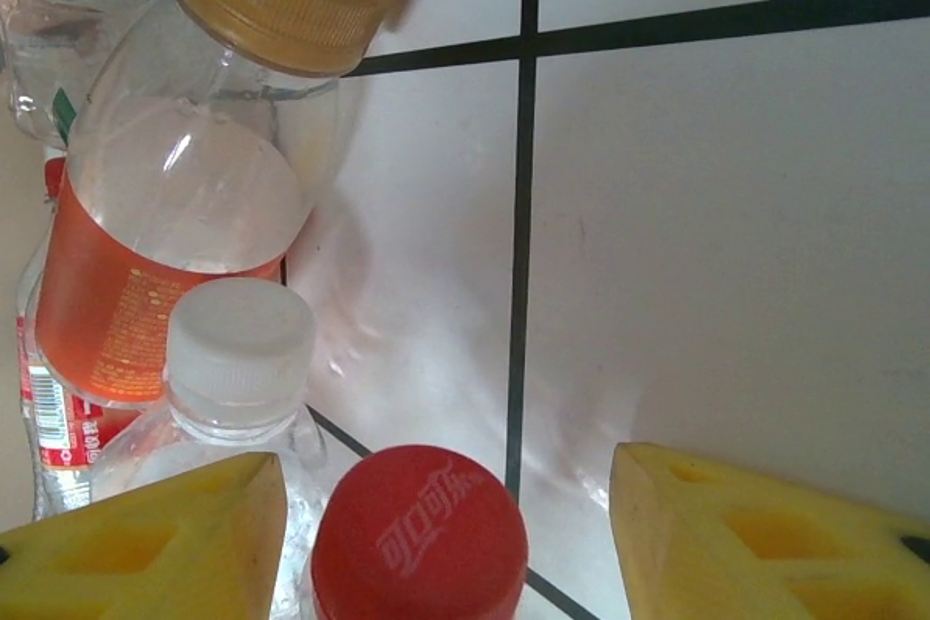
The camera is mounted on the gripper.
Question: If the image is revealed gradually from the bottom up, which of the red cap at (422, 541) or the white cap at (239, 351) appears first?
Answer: the red cap

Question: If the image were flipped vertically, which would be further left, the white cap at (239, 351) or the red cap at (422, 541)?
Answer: the white cap

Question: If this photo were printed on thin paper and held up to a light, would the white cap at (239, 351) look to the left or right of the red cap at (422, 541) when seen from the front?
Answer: left

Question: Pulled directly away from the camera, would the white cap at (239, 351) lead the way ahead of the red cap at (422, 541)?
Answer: yes

